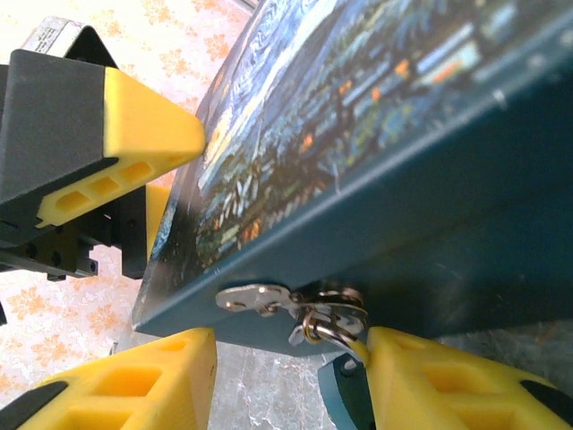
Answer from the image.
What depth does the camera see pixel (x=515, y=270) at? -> 60 millimetres
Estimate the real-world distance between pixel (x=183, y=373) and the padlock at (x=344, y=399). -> 55 millimetres
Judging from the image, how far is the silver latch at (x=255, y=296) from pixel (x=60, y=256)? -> 130 millimetres
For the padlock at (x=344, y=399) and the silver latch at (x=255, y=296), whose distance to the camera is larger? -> The padlock
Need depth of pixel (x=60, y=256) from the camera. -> 159 millimetres
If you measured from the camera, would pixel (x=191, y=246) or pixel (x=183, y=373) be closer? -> Pixel (x=183, y=373)
